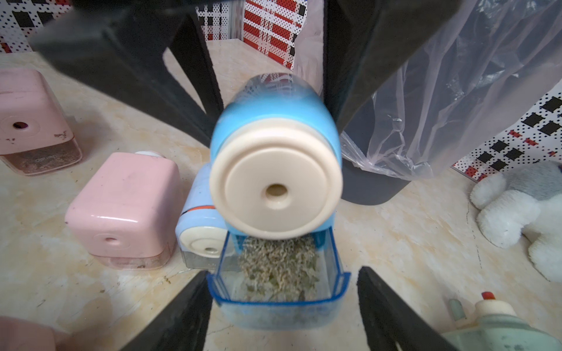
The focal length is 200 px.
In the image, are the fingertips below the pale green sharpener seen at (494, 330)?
no
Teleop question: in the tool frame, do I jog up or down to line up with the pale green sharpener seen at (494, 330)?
down
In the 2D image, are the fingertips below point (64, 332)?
no
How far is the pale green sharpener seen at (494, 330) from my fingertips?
18.9 centimeters
